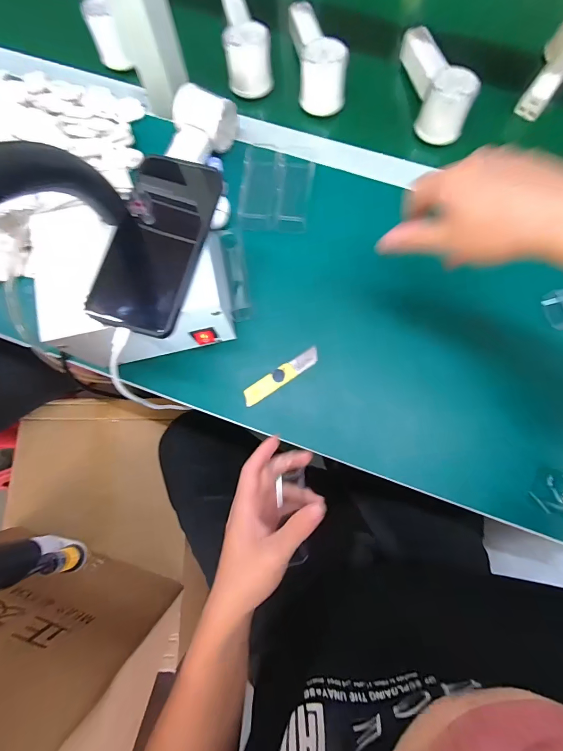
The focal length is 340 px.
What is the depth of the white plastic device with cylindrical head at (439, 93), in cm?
44.9
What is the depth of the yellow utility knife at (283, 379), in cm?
39.0
